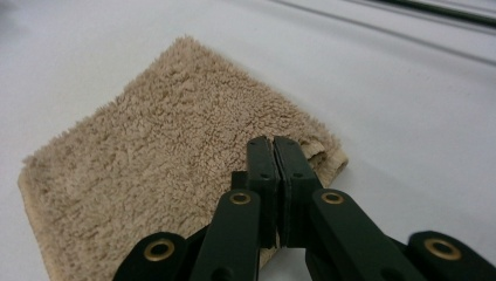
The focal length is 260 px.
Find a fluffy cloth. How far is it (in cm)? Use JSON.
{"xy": [126, 179], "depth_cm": 11.9}
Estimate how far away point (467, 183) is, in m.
0.107
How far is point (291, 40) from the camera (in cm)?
17.0
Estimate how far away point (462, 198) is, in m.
0.105
